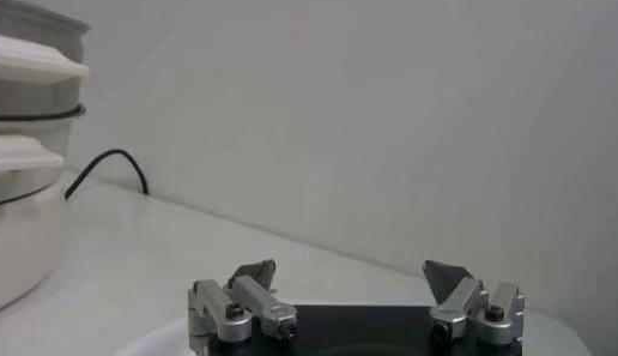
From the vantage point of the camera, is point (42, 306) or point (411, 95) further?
point (411, 95)

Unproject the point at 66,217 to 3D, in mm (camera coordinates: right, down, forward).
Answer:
(-296, 48, 496)

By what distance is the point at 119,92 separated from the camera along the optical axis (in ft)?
2.03

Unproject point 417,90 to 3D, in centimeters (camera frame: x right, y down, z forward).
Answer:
(13.5, -10.8, 47.6)

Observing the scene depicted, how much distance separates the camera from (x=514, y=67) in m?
0.44

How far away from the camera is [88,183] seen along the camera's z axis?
62.3cm

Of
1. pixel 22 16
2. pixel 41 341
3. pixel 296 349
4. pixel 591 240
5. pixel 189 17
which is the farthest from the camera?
pixel 189 17

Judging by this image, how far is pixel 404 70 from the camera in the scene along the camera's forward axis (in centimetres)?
47.8

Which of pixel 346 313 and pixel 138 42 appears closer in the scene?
pixel 346 313

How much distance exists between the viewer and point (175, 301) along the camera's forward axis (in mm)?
367

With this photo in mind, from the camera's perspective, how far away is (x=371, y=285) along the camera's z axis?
46.2 cm

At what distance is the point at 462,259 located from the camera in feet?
1.61

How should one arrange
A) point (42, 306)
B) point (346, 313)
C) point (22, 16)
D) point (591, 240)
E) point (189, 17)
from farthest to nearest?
1. point (189, 17)
2. point (591, 240)
3. point (42, 306)
4. point (22, 16)
5. point (346, 313)

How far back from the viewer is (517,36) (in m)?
0.43

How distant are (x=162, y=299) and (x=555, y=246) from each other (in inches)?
17.29

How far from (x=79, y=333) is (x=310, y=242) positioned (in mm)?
302

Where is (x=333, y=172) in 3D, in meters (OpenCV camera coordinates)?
(0.034, -0.008, 0.526)

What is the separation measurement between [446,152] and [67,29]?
0.40 meters

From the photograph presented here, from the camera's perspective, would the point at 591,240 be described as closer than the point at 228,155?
Yes

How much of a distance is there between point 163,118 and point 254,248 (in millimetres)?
250

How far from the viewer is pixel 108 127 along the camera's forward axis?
24.92 inches

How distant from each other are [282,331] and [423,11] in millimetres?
434

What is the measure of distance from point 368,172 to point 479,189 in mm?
140
